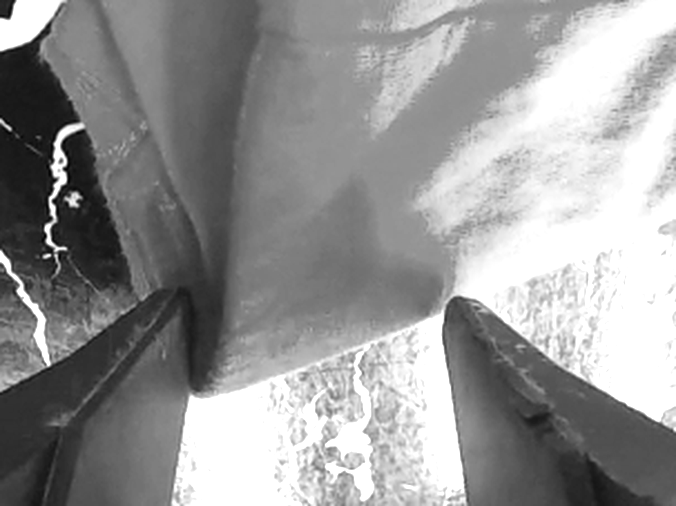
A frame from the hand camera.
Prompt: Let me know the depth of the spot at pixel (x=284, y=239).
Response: 0.127 metres

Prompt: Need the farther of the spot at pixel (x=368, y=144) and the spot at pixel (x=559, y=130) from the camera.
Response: The spot at pixel (x=559, y=130)

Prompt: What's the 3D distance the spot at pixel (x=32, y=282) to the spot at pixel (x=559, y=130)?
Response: 0.091 metres

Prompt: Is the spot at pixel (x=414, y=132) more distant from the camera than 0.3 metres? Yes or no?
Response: No

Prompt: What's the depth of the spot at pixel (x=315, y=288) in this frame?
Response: 0.135 metres

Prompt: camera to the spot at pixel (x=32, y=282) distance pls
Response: 0.143 metres

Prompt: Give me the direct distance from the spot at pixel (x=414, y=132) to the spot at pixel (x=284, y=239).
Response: 0.025 metres

